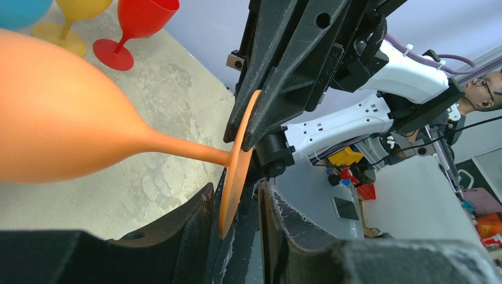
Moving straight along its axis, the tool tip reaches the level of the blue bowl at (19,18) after 218 mm.
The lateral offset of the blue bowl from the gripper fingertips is 258 mm to the left.
